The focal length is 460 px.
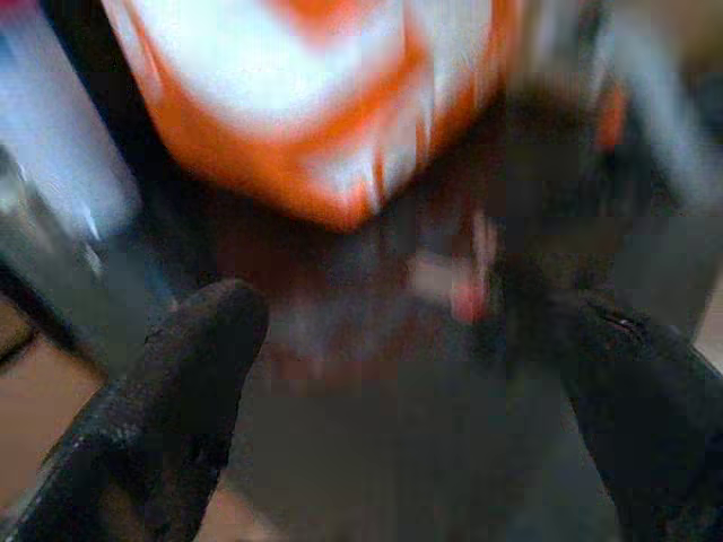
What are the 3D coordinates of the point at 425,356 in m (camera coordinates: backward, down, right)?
(-0.262, 0.047, 0.034)

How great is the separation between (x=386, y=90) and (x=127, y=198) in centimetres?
20.4

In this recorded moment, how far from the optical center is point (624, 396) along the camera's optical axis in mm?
75

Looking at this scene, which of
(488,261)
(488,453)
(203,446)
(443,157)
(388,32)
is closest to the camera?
(203,446)

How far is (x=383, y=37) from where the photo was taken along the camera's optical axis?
0.256 metres

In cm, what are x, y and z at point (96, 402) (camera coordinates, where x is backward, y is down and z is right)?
(-6.1, 1.7, -3.6)

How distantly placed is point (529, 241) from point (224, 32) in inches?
8.62

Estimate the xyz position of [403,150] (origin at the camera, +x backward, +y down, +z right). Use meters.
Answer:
(-0.323, -0.086, 0.027)

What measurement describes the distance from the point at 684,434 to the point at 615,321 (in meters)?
0.023

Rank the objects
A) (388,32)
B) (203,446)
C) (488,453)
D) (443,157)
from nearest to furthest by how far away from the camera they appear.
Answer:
(203,446) → (488,453) → (388,32) → (443,157)

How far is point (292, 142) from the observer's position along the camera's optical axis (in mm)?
274

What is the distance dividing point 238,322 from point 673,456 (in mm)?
72

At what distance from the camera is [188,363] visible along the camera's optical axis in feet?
0.220

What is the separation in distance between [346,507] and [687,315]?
22.0 cm

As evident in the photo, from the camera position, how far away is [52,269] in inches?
13.08

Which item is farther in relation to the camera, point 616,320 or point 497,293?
point 497,293

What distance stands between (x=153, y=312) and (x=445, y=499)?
8.32 inches

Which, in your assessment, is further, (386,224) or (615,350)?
(386,224)

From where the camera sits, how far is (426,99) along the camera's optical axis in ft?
1.023

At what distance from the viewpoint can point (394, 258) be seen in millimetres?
309

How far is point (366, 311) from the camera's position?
11.23 inches

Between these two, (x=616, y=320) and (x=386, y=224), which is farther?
(x=386, y=224)

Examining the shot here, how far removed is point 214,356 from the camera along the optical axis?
0.246 ft
